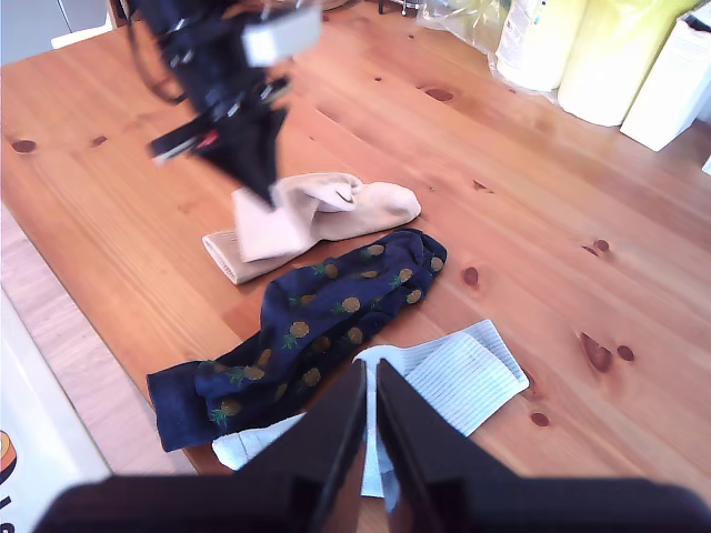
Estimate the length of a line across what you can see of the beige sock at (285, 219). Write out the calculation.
Actual size ≈ 19.8 cm
Edge pixels: (206, 248), (385, 183)
Apparent size = √((385 − 206)² + (248 − 183)²) = 190 px
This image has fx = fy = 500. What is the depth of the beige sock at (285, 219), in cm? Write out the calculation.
Distance from the camera = focal length × actual size / apparent size = 500 × 19.8 / 190 = 52.1 cm
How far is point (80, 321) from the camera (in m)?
0.45
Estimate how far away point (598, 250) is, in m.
0.52
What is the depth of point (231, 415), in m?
0.36
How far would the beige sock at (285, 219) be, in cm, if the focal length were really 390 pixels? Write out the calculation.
Distance from the camera = focal length × actual size / apparent size = 390 × 19.8 / 190 = 40.6 cm
